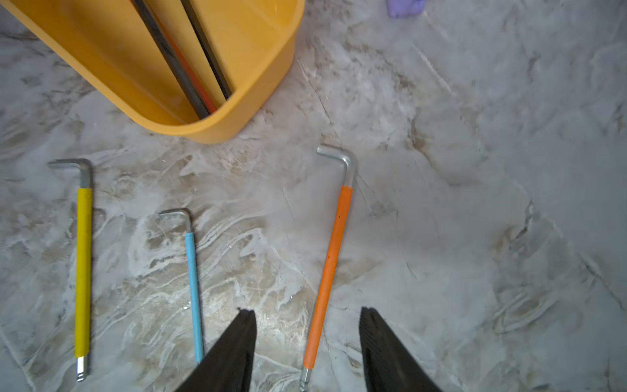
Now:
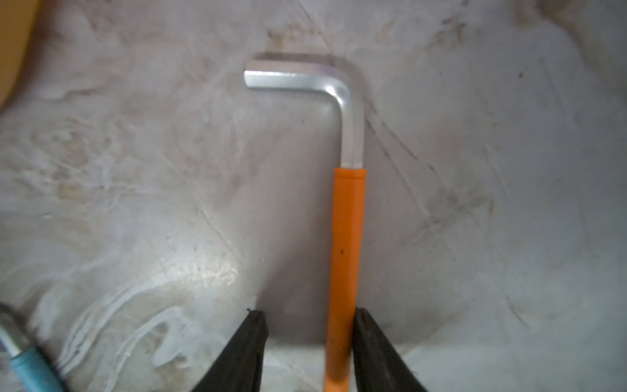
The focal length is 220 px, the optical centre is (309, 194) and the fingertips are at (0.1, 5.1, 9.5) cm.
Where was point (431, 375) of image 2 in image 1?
[369, 294]
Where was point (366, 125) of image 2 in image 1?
[354, 173]
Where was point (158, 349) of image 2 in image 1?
[244, 247]
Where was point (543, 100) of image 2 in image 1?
[416, 176]
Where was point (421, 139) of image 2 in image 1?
[370, 181]
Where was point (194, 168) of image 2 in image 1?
[284, 172]
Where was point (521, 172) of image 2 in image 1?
[409, 201]
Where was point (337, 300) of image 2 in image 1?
[335, 239]
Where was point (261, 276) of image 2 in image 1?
[298, 222]
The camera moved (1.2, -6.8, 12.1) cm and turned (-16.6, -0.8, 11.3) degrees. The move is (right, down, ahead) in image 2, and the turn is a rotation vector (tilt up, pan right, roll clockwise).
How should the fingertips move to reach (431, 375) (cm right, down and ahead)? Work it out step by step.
Same point in image 1: (369, 294)
Lens distortion: small
With the camera's turn undone = (369, 294) rotated by (16.6, 0.8, -11.3) degrees = (379, 212)
Shift in y = 212 − 375 = -163 px
Pixels from centre = 212 − 194 = 18 px
Depth = (focal length × move down − pixels from centre × move ahead) ÷ shift = (220 × (-6.8) − 18 × 12.1) ÷ (-163) = (-1496 − 217.8) ÷ (-163) = -1713.8 ÷ (-163) = 10.5 cm
Right of the camera ≈ 5.8 cm
Down from the camera ≈ 8.0 cm
From the fingertips = (right, down, depth) − fingertips = (5.8, 8.0, 10.5) − (0.1, 5.1, 9.5) = (5.7, 2.9, 1.0) cm
Would closing now pinch that exact spot? no
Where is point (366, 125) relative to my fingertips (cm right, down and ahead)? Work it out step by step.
Same point in image 1: (354, 173)
Lens distortion: small, but non-square pixels can throw off triangulation
Depth by eye ≈ 8.2 cm
Right of the camera ≈ 2.1 cm
Down from the camera ≈ -2.4 cm
From the fingertips = (right, down, depth) − fingertips = (2.1, -2.4, 8.2) − (0.1, 5.1, 9.5) = (2.0, -7.5, -1.3) cm
Would closing now pinch that exact spot? no
